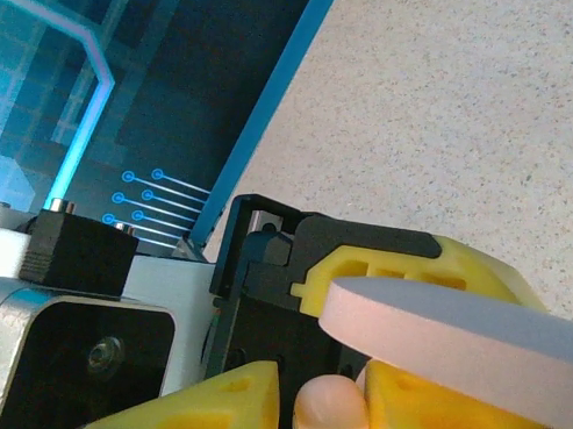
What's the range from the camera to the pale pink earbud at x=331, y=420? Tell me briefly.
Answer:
0.082 m or so.
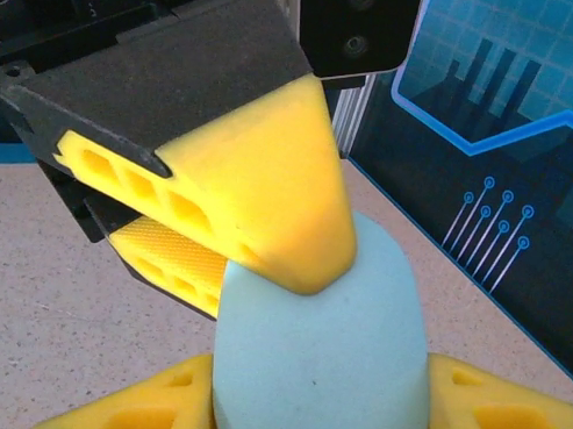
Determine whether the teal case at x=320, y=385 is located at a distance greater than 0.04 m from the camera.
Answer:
Yes
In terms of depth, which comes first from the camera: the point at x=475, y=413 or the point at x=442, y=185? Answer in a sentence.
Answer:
The point at x=475, y=413 sits closer.
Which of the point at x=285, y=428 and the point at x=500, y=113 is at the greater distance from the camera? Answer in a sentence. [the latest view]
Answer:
I think the point at x=500, y=113.
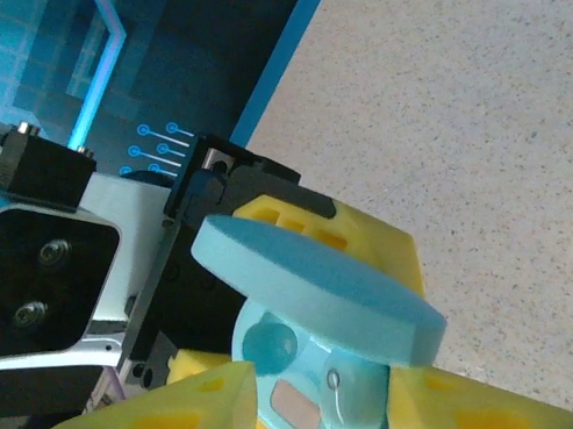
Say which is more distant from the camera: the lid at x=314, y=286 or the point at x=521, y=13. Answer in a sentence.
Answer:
That's the point at x=521, y=13.
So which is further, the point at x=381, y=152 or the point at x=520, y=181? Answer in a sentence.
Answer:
The point at x=381, y=152 lies farther out.
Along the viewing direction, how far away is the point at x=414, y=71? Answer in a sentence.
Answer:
It's 0.475 m away.
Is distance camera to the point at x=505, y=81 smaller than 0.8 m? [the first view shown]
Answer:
Yes
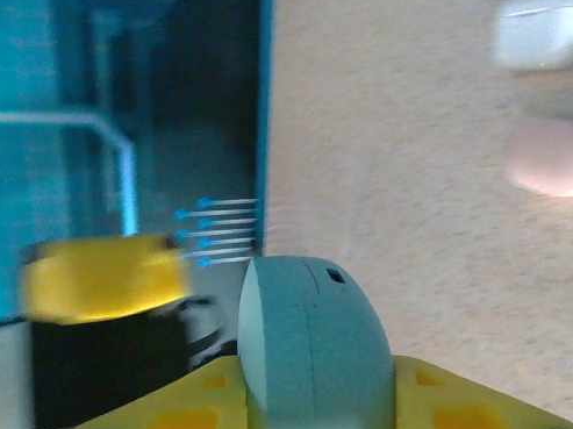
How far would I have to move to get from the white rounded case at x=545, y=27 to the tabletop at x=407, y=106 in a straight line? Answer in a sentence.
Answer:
It's about 0.156 m.
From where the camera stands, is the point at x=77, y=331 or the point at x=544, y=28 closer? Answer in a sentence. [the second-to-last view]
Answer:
The nearer one is the point at x=77, y=331.
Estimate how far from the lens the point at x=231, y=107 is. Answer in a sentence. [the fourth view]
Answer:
Its depth is about 0.767 m.
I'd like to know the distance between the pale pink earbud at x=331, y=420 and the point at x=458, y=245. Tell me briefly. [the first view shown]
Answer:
Looks like 0.048 m.
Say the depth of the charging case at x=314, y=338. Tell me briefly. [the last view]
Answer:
0.078 m from the camera.
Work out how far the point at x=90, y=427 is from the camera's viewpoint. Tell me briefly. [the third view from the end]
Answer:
Close to 0.067 m.
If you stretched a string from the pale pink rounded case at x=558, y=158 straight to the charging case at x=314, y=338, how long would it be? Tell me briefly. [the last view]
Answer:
roughly 0.211 m
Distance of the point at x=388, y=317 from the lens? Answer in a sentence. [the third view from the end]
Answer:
It's about 0.084 m away.
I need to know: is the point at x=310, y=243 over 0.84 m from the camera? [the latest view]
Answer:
No
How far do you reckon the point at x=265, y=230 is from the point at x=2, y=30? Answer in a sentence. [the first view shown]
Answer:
The distance is about 0.563 m.
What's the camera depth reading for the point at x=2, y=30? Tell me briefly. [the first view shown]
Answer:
About 0.550 m.
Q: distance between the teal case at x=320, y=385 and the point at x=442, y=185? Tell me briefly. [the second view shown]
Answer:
Looks like 0.703 m.
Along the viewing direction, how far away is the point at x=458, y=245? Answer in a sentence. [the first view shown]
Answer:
Its depth is about 0.102 m.
